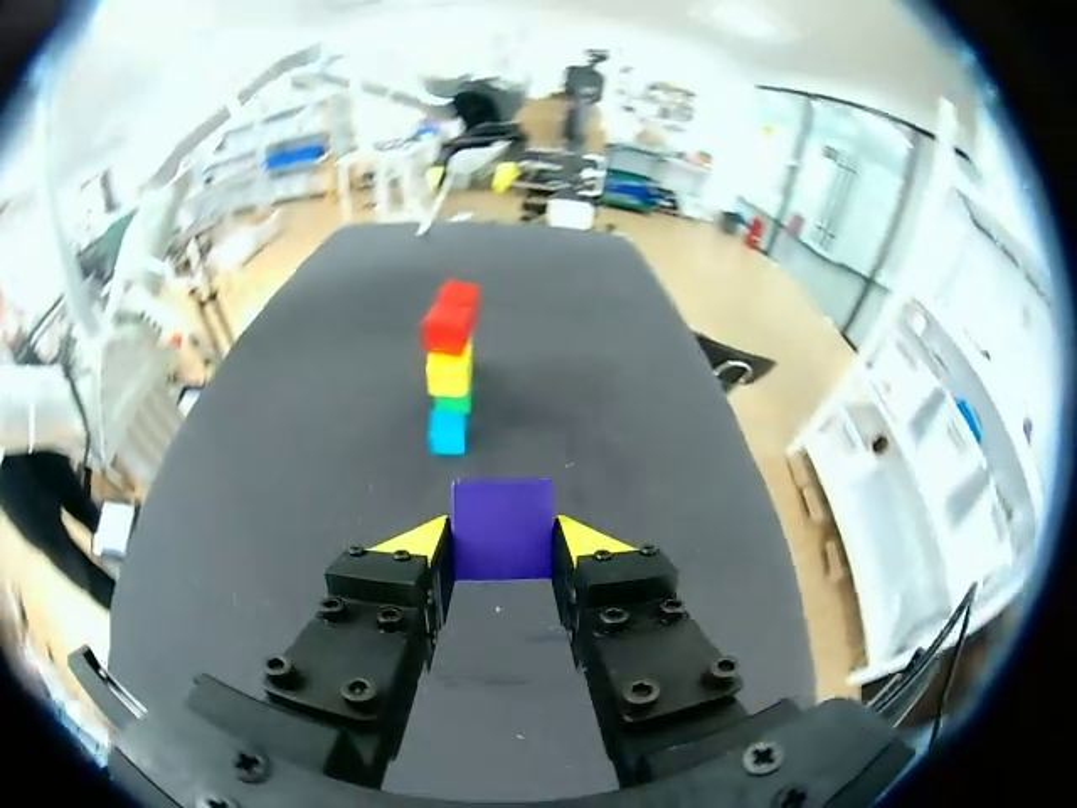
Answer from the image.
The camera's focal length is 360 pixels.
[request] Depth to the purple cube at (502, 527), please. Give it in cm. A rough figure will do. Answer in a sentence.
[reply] The purple cube at (502, 527) has a depth from the camera of 11 cm.
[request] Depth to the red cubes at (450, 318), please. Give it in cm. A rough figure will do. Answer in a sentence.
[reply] The red cubes at (450, 318) has a depth from the camera of 26 cm.
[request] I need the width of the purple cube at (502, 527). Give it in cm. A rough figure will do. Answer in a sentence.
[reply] The estimated width of the purple cube at (502, 527) is 3 cm.
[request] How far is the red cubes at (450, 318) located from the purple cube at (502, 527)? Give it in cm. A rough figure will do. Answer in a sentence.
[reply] distance from the red cubes at (450, 318) to the purple cube at (502, 527) is roughly 19 cm
